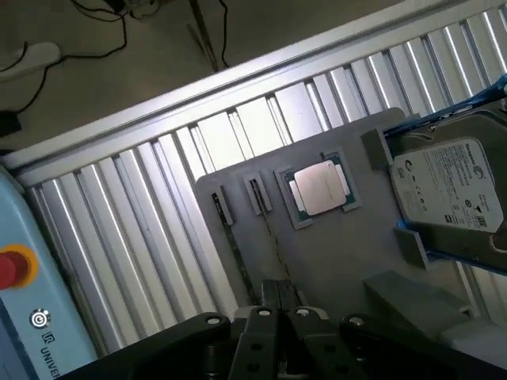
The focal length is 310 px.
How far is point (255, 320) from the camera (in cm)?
10.2
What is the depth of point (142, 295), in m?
0.299
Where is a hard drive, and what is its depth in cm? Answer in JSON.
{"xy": [447, 170], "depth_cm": 20.2}
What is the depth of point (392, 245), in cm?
29.1
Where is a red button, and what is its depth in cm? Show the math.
Pixel: (13, 261)
Endpoints: (14, 252), (14, 285)
Span in pixels = 285 - 252 = 33 px
Physical span ≈ 2.6 cm
Depth = focal length * physical span / span in pixels = 310 * 2.6 / 33 = 24.4 cm
